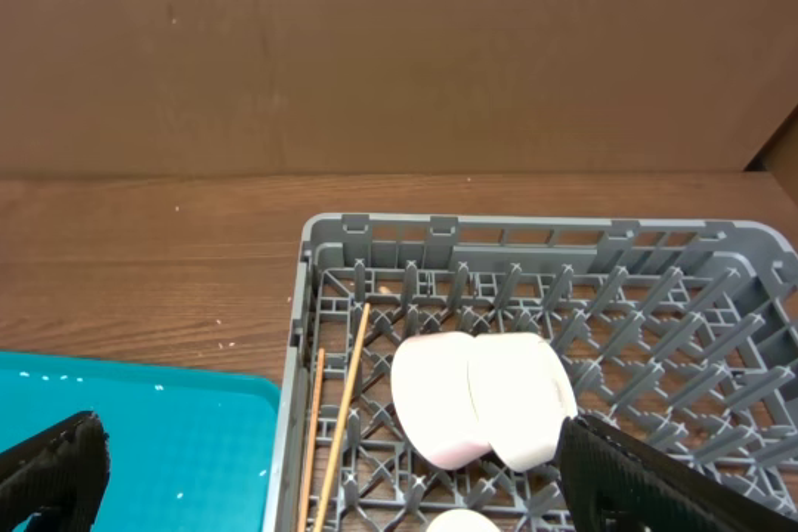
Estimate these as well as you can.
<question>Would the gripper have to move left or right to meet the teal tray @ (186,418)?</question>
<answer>From what I can see, left.</answer>
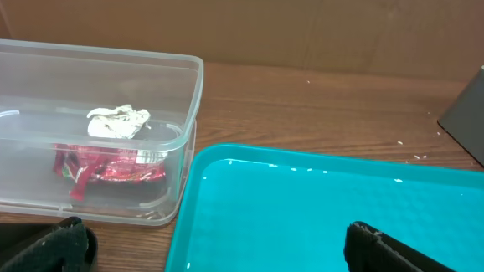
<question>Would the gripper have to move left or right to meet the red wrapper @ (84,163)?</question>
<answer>From what I can see, left.</answer>
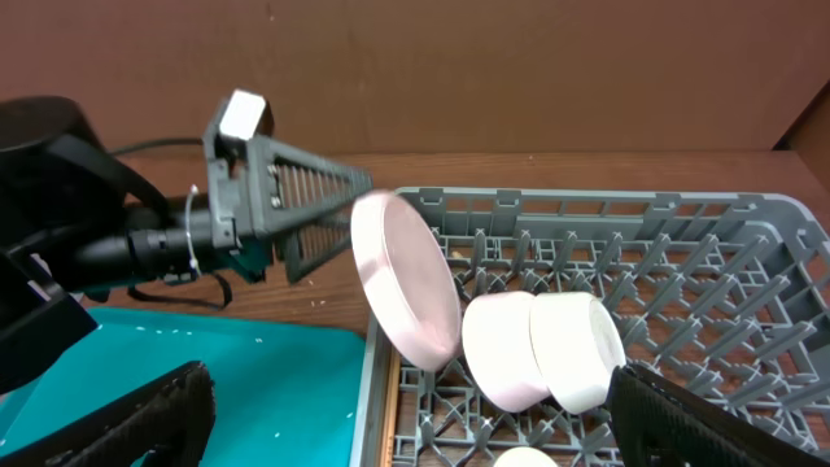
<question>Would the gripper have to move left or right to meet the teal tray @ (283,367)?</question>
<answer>From what I can see, left.</answer>
